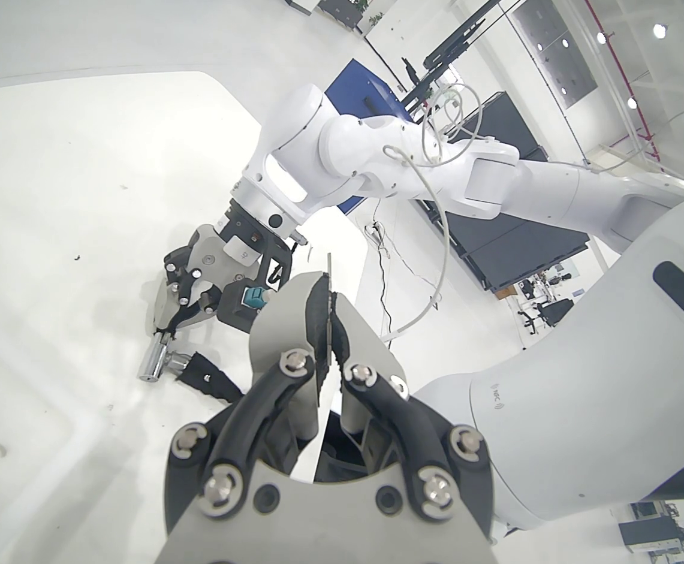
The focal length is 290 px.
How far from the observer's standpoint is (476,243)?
4.080 meters

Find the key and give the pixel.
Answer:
(330, 265)

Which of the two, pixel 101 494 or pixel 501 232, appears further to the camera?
pixel 501 232

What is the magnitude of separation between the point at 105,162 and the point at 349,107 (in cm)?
95.8

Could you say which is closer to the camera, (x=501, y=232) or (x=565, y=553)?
(x=565, y=553)

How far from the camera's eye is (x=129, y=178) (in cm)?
37.4

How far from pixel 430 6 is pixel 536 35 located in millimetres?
1871

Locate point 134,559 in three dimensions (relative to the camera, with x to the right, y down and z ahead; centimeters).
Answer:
(-16.2, 21.7, 18.8)

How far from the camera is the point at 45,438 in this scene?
16.8 centimetres

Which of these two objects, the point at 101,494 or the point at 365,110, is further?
the point at 365,110

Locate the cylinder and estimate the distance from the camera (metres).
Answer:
(154, 363), 0.273 metres

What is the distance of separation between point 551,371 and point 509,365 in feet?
0.220

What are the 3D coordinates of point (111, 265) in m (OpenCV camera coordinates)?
(-0.254, -0.019, 0.299)

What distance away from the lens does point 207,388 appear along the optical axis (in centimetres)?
29.8

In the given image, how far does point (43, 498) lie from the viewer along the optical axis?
150 mm

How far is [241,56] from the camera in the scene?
8.053 feet

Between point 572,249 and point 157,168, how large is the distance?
4744mm

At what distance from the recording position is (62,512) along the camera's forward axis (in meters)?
0.175

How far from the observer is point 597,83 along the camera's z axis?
15.607 feet
